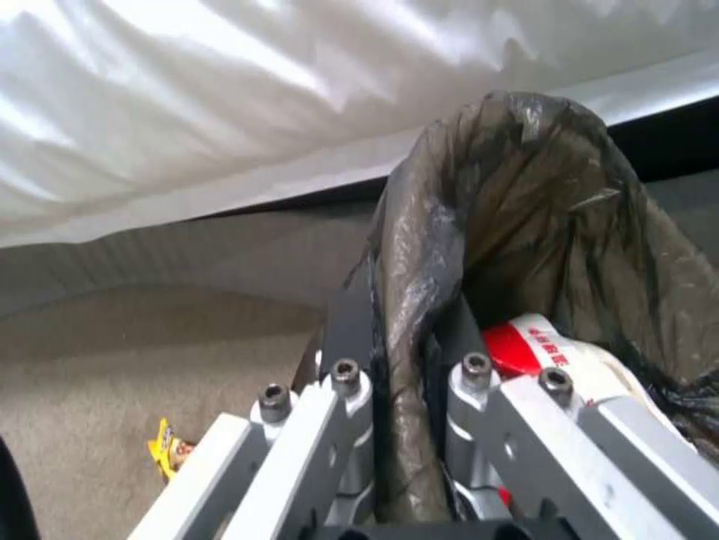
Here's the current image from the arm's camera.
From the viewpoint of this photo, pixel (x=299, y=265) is 61.6cm away.
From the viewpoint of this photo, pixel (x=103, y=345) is 69.5cm away.
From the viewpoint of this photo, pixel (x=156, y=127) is 37.7cm away.
